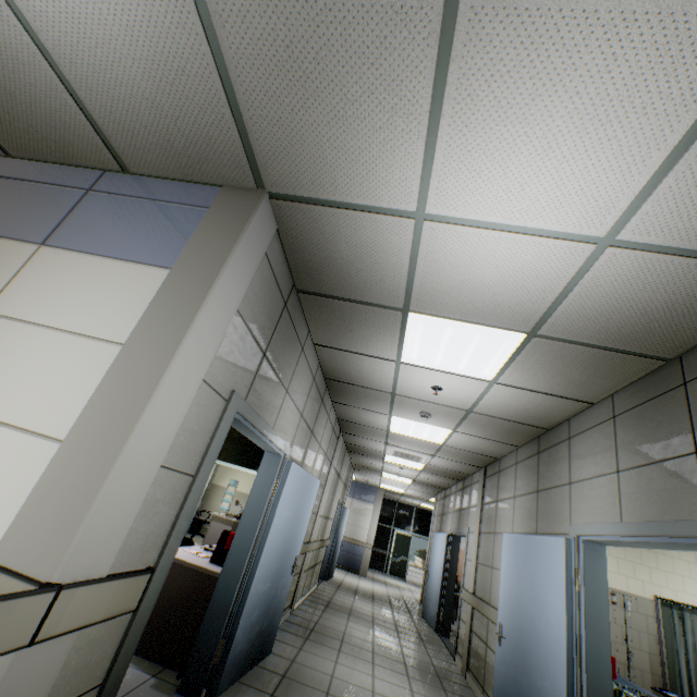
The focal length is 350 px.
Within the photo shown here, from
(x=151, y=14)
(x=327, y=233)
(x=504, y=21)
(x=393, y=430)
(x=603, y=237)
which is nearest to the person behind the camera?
(x=504, y=21)

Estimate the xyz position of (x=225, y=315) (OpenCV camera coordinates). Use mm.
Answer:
(-715, -194, 2033)

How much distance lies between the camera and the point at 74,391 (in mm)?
1658

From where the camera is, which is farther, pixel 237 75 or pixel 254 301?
pixel 254 301

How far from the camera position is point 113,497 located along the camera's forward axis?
1.47 m

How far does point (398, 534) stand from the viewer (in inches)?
660

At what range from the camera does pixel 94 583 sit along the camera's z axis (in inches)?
56.2

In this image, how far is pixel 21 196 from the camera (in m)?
2.37

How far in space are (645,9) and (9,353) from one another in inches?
117

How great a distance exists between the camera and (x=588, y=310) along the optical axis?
2363mm

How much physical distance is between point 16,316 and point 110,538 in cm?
132

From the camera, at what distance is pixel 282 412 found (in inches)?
137

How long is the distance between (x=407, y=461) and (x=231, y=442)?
4.11m

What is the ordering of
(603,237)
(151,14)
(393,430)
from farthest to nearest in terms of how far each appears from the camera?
(393,430) → (603,237) → (151,14)

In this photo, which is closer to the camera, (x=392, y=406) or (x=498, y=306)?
(x=498, y=306)

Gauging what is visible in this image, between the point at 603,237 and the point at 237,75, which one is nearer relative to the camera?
the point at 237,75

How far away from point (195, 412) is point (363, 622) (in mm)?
7197

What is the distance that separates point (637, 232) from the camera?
1.78 metres

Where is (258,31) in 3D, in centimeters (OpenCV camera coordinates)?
(-37, -132, 145)

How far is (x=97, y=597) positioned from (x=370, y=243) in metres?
2.31

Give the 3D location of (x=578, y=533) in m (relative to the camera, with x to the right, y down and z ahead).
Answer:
(2.16, 1.73, 3.28)

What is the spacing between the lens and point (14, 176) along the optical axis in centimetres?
247

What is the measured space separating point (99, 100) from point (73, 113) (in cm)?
27
